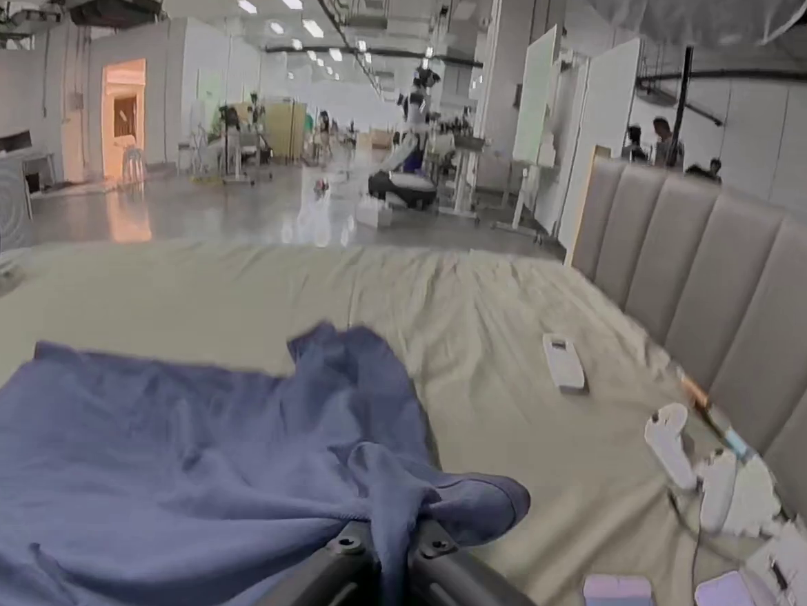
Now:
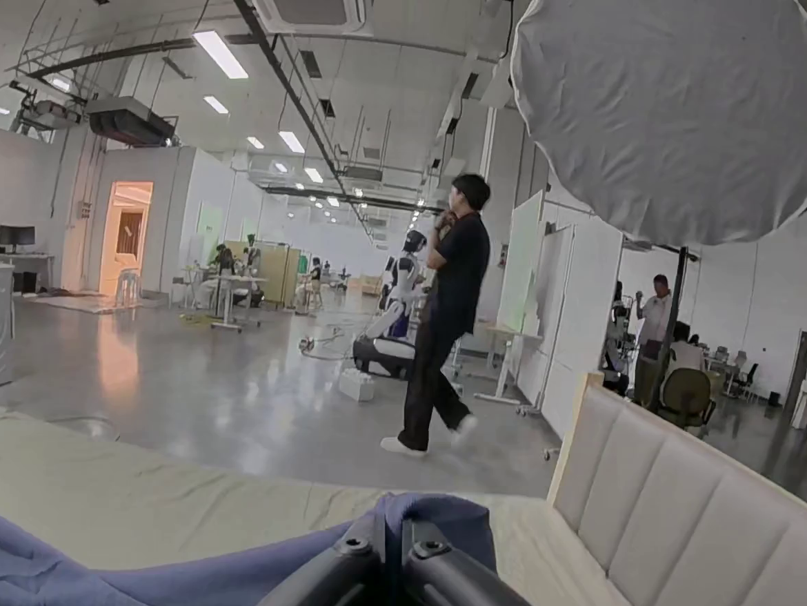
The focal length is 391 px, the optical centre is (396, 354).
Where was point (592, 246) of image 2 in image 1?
[606, 83]
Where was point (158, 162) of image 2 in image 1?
[148, 40]
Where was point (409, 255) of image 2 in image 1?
[420, 89]
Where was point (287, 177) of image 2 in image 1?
[284, 36]
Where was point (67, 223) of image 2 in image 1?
[61, 118]
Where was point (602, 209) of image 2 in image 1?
[604, 9]
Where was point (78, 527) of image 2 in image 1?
[126, 289]
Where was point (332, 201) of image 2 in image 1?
[335, 54]
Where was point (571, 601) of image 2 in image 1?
[590, 324]
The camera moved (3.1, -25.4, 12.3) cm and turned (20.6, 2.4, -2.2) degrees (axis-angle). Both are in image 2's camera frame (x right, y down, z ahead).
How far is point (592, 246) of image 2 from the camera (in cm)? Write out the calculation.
In image 1: (606, 83)
Lens distortion: too large to triangulate
Estimated depth ≈ 270.3 cm
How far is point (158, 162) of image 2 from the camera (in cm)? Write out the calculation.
In image 1: (148, 40)
Lens distortion: too large to triangulate
Estimated depth ≈ 588.9 cm
